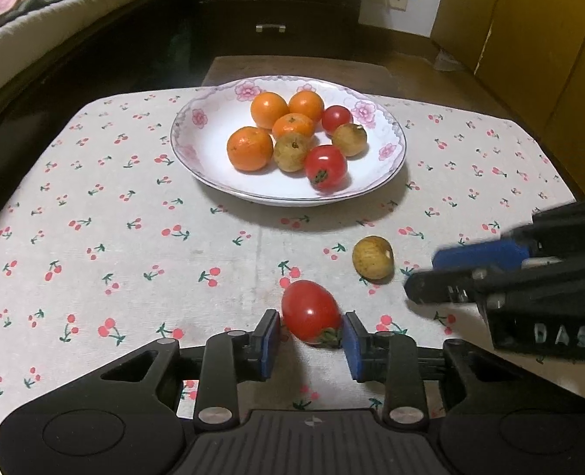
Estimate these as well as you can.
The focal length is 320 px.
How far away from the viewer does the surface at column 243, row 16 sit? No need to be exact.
Around 33in
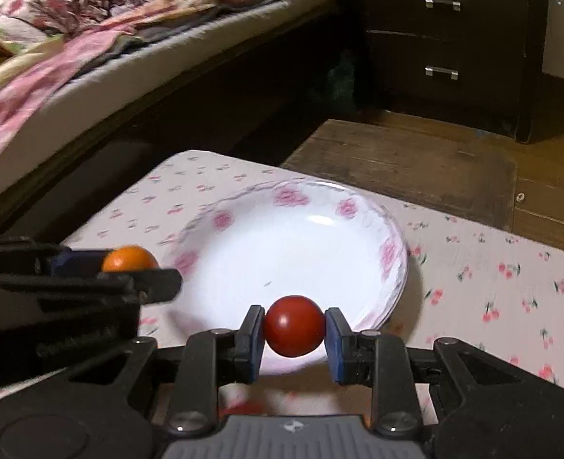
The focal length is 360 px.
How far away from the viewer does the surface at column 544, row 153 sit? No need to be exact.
Around 31in
